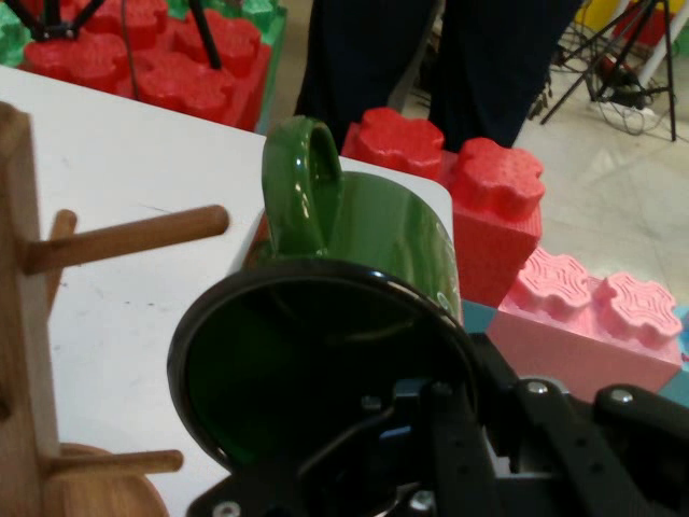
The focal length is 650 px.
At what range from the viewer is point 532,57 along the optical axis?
0.94 m

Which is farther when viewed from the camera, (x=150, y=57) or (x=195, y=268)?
(x=150, y=57)

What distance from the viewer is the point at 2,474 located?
264 mm

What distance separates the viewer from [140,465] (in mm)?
277

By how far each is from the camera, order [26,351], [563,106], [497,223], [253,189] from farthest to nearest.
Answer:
[563,106] > [497,223] > [253,189] > [26,351]

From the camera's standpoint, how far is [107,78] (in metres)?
0.86

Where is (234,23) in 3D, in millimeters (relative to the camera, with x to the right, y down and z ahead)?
(-179, -380, 1060)

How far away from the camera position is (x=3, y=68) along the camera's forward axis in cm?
74.3

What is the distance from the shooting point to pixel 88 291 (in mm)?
546

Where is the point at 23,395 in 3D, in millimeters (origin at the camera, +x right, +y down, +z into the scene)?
(-110, 47, 225)

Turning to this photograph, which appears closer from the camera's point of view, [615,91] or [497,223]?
[497,223]

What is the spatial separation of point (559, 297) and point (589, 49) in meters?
1.95

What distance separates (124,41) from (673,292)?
149.6 cm

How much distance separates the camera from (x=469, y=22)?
937mm

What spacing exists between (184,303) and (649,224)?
1746 mm

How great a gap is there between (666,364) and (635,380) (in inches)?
2.22

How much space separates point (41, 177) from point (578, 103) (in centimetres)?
215.8

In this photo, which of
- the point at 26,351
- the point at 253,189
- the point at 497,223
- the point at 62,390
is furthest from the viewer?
the point at 497,223

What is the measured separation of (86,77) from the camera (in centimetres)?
85.1

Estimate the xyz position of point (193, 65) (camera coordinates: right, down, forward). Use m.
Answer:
(-0.222, -0.283, 0.959)

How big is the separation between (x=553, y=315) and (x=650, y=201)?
123.7 centimetres

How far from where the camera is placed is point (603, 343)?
1017 millimetres
